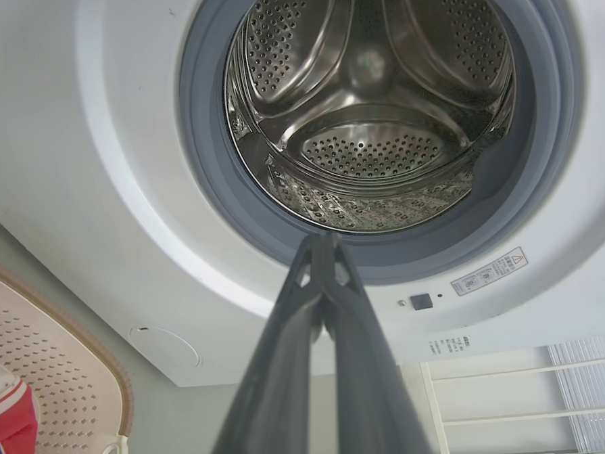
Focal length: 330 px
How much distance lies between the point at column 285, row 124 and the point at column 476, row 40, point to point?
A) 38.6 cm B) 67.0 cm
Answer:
A)
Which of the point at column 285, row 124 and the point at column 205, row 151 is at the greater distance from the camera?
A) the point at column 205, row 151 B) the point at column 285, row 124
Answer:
B)
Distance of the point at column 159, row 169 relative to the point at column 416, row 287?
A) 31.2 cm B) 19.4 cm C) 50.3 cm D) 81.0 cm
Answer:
A)
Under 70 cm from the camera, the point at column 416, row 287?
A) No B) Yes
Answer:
B)
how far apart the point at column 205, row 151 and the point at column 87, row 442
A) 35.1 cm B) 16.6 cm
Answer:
A)
